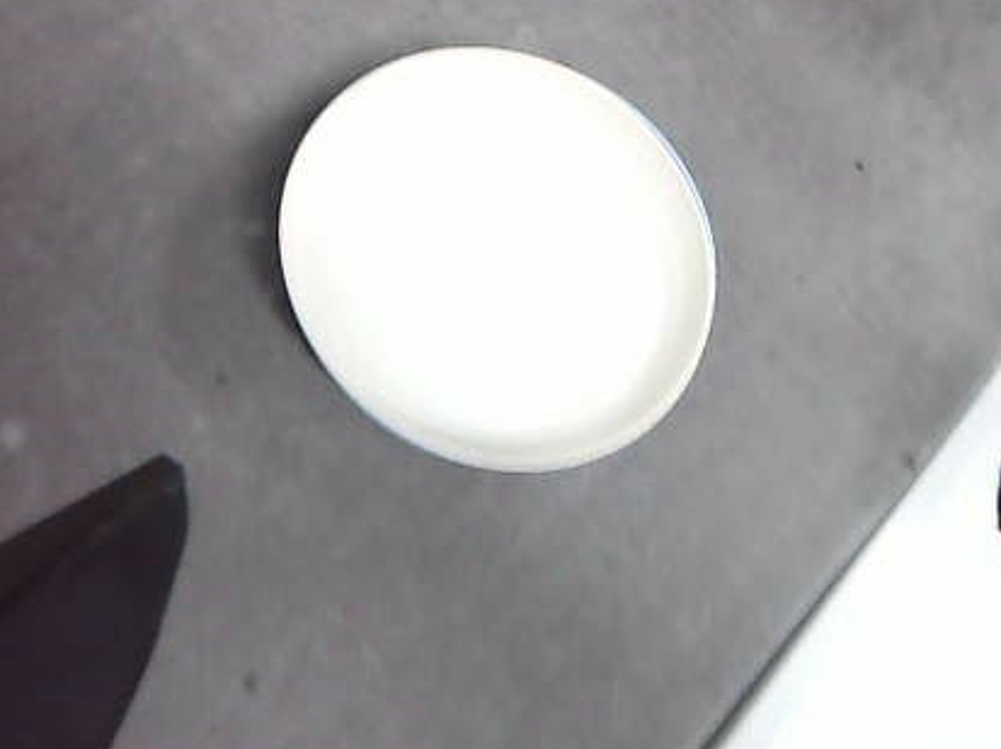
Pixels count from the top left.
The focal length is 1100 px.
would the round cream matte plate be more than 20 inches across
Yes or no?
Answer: no
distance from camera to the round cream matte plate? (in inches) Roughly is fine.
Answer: 20
